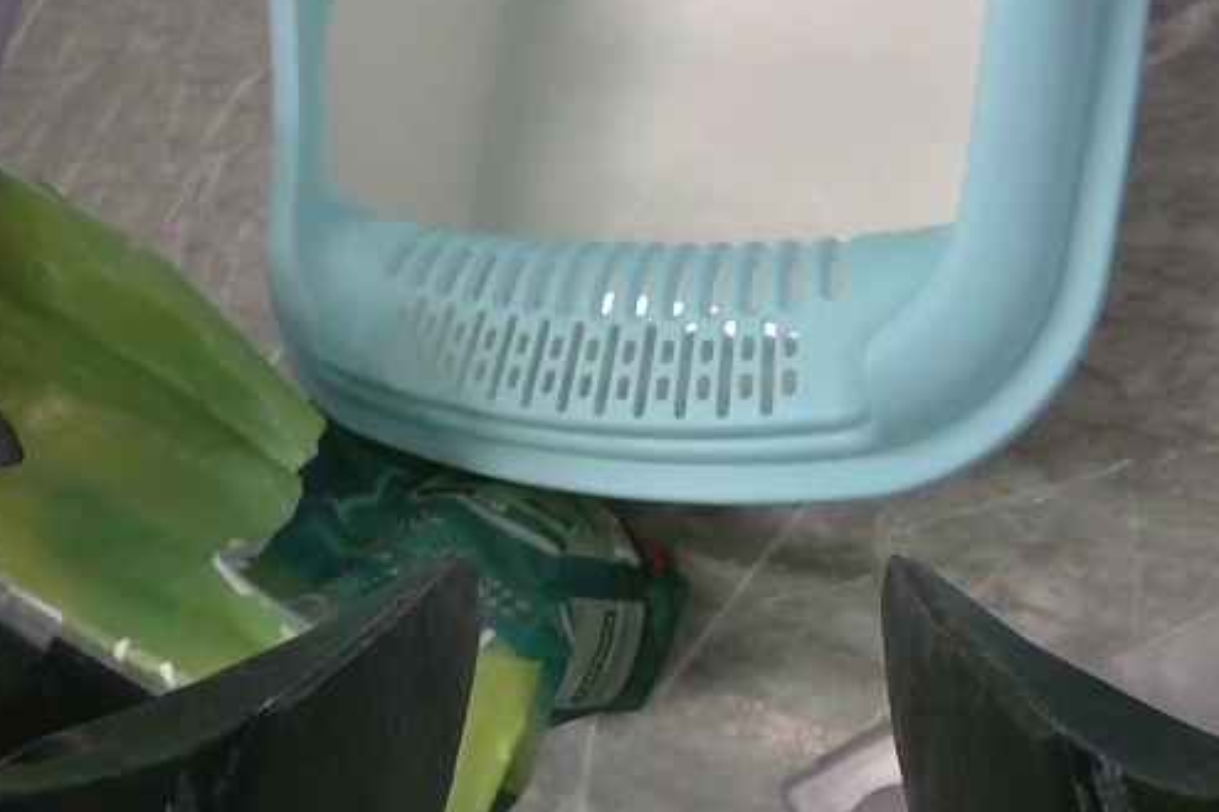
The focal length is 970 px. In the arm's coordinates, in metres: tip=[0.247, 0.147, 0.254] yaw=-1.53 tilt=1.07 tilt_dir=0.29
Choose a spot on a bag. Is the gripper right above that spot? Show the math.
Bag: at (534, 571)
Spot straight below the gripper: (964, 589)
Error right in the image ≈ -0.124 m
Error up in the image ≈ 0.004 m
Image right, in the arm's axes = (cos(yaw), sin(yaw)) = (cos(-1.53), sin(-1.53)) = (0.041, -0.999)
Image up, in the arm's axes = (-sin(yaw), cos(yaw)) = (0.999, 0.041)
Move = error right · image right + error up · image up = -0.124 · (0.041, -0.999) + 0.004 · (0.999, 0.041) = (-0.001, 0.124) m
Target = tip + move = (0.247, 0.147) + (-0.001, 0.124) = (0.246, 0.271) m
Length of the move = √((-0.001)² + 0.124²) = 0.124 m
Lined up (within 0.02 m)? 0.124 ≥ 0.02, so no
